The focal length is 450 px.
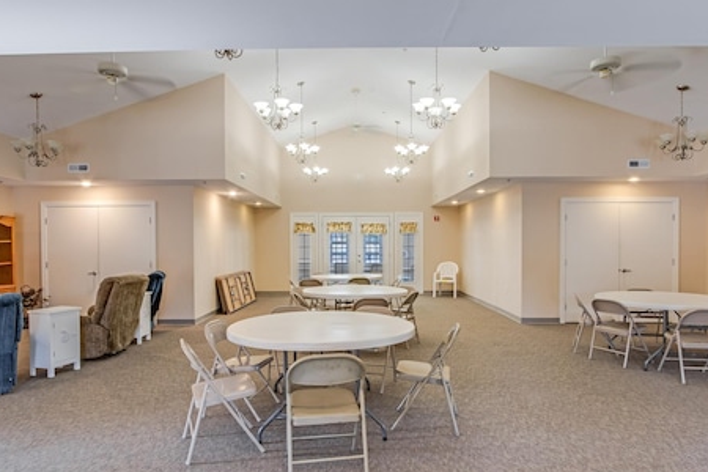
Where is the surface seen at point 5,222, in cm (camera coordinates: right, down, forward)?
(-575, -21, 748)

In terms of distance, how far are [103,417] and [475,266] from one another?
8618 mm

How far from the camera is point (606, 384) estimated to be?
451cm

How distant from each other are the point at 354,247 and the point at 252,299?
126 inches

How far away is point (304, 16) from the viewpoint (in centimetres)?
248

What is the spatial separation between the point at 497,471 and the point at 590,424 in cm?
122

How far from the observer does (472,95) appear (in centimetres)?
823

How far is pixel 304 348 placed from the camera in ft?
9.28

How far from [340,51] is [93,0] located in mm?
5277

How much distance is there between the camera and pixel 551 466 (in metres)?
2.83

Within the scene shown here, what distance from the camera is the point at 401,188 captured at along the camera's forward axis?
12.4m

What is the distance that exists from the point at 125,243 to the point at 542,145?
7150mm

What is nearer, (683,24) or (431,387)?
(683,24)

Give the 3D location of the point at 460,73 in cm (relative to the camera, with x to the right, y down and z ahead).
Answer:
(177, -269, 756)

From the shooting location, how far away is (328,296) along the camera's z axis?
556 centimetres

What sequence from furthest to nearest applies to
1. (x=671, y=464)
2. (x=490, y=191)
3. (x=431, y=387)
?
1. (x=490, y=191)
2. (x=431, y=387)
3. (x=671, y=464)

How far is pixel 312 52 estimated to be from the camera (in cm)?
700

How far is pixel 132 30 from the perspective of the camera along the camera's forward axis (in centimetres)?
260

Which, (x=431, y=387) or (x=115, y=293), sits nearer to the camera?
(x=431, y=387)

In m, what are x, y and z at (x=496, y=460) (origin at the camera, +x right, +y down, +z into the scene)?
(0.94, 1.48, 2.91)

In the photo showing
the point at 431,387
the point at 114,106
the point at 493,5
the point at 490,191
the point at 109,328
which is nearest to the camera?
the point at 493,5

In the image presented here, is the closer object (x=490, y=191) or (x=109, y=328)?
(x=109, y=328)

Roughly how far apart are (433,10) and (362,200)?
10.0 meters
